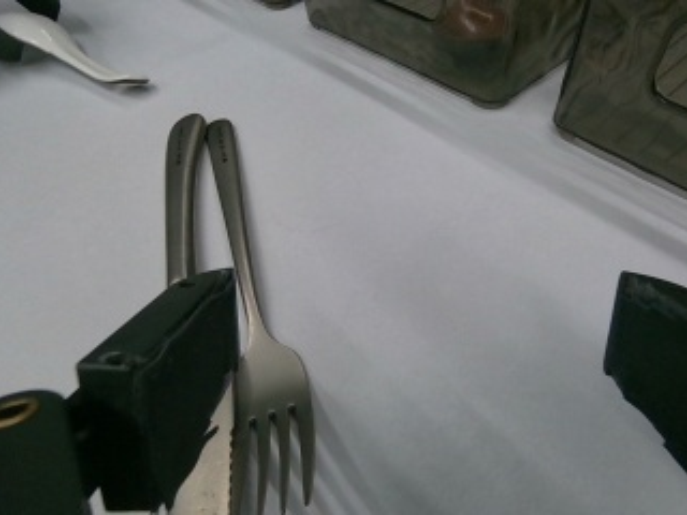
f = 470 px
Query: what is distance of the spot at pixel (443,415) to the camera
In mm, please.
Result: Approximately 131 millimeters.
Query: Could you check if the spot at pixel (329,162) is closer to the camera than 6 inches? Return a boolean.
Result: false
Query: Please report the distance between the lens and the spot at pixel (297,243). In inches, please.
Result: Its depth is about 7.1 inches.
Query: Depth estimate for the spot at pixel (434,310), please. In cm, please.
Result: It's about 15.3 centimeters away.
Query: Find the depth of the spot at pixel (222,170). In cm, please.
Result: Estimated at 20.7 centimeters.
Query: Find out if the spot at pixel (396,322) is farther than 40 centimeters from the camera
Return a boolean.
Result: false
